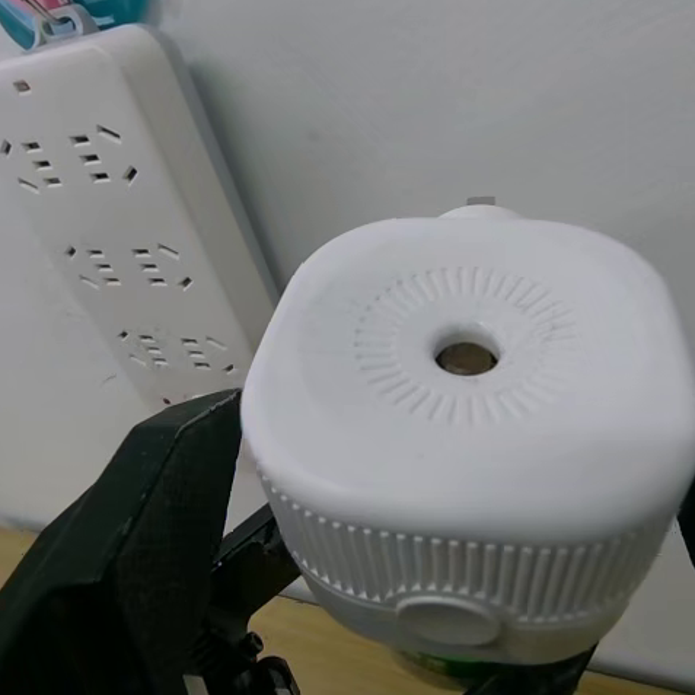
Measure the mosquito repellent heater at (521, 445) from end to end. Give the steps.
Physical span ≈ 5.5 cm
Opposite edges: (247, 378), (686, 486)
Span in the image = √((686 - 247)² + (486 - 378)²) = 452 px
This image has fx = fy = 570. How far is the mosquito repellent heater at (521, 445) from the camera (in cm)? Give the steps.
Depth = focal length · physical span / span in the image = 570 · 5.5 / 452 = 6.9 cm
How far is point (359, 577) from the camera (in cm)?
6.9
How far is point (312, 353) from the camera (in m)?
0.076
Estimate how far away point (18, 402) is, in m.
0.388
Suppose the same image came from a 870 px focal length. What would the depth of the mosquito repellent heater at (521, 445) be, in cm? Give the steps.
Depth = focal length · physical span / span in the image = 870 · 5.5 / 452 = 10.6 cm
